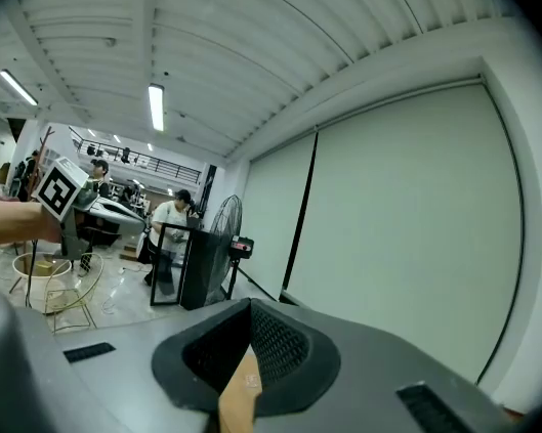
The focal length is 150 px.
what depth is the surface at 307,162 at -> 1.78 meters
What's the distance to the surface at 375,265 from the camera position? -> 0.96 meters
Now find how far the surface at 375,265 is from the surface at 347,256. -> 0.23 meters
